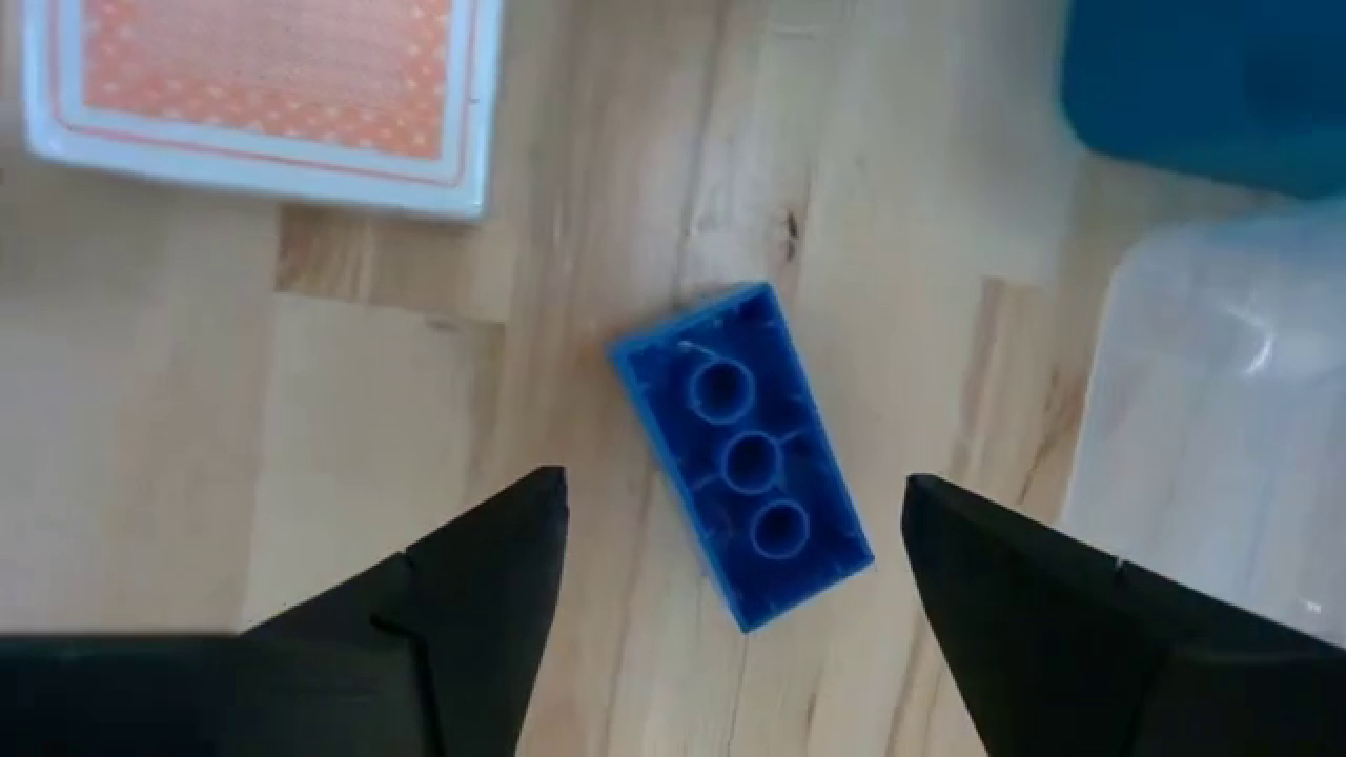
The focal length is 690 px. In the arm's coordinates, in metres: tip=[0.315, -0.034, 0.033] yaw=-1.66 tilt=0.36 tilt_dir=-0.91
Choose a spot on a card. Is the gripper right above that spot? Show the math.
Card: at (266, 95)
Going straight down, the gripper lands at: (696, 461)
Error right in the picture: about -0.072 m
Error up in the picture: about 0.064 m
Picture right, in the arm's axes = (cos(yaw), sin(yaw)) = (cos(-1.66), sin(-1.66)) = (-0.089, -0.996)
Picture up, in the arm's axes = (-sin(yaw), cos(yaw)) = (0.996, -0.089)
Move = error right * picture right + error up * picture up = -0.072 * (-0.089, -0.996) + 0.064 * (0.996, -0.089) = (0.070, 0.066) m
Target = tip + move = (0.315, -0.034) + (0.070, 0.066) = (0.385, 0.032) m
Length of the move = sqrt(0.070^2 + 0.066^2) = 0.096 m
Lined up (within 0.02 m)? 0.096 >= 0.02, so no
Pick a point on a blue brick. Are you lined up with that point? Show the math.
Blue brick: at (741, 457)
Going straight down, the gripper lands at: (696, 461)
Error right in the picture: about 0.009 m
Error up in the picture: about 0.000 m
Picture right, in the arm's axes = (cos(yaw), sin(yaw)) = (cos(-1.66), sin(-1.66)) = (-0.089, -0.996)
Picture up, in the arm's axes = (-sin(yaw), cos(yaw)) = (0.996, -0.089)
Move = error right * picture right + error up * picture up = 0.009 * (-0.089, -0.996) + 0.000 * (0.996, -0.089) = (-0.001, -0.009) m
Target = tip + move = (0.315, -0.034) + (-0.001, -0.009) = (0.314, -0.043) m
Length of the move = sqrt((-0.001)^2 + (-0.009)^2) = 0.009 m
Lined up (within 0.02 m)? 0.009 < 0.02, so yes
